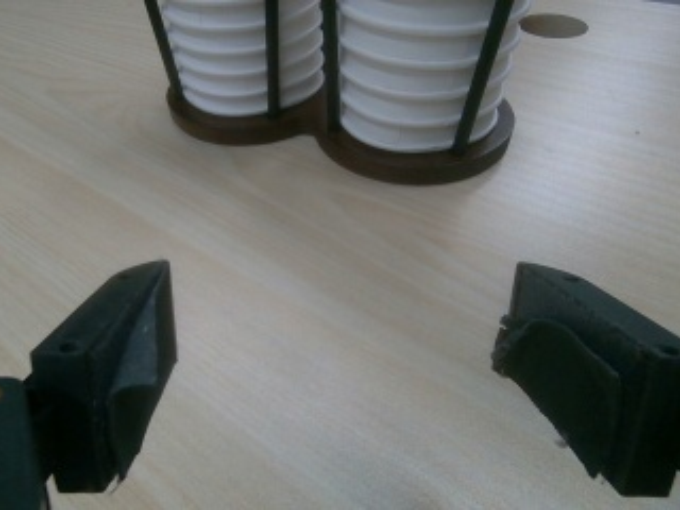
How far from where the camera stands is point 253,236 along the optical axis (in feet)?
0.69

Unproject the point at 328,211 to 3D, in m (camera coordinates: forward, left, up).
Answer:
(0.220, 0.006, 0.021)

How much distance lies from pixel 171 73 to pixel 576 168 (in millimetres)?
222

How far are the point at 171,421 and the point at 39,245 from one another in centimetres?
12.0

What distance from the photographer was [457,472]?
140 mm

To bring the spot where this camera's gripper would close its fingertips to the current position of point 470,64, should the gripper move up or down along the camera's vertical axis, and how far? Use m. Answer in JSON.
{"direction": "up", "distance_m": 0.086}

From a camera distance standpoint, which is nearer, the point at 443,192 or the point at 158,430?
the point at 158,430

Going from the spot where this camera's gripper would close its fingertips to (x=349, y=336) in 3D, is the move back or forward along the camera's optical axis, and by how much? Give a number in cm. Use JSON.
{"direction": "forward", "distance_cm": 6.0}

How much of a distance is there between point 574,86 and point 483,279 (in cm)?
17.8

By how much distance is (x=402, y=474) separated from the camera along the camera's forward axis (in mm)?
139

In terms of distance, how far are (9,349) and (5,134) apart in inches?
7.04

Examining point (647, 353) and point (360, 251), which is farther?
point (360, 251)

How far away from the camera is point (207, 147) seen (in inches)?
10.22

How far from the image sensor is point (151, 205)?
0.740ft

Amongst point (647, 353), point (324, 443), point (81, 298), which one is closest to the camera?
point (647, 353)

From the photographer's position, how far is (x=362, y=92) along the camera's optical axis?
0.21m

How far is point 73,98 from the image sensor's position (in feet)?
1.00

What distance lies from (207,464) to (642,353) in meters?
0.12

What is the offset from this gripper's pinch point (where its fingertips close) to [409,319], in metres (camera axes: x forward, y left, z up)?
(0.065, -0.027, -0.018)

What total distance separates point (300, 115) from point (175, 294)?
0.13 metres

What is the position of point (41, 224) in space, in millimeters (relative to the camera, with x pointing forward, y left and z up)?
(218, 150, 16)

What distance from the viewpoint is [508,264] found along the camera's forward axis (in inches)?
7.71

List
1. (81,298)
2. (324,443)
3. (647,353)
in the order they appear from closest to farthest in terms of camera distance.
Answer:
1. (647,353)
2. (324,443)
3. (81,298)

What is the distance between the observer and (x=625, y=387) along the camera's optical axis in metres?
0.07

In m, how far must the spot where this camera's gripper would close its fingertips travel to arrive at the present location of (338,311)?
0.07

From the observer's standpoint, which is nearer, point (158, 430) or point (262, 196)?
point (158, 430)

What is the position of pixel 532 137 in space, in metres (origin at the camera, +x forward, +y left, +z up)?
(0.259, -0.103, 0.064)
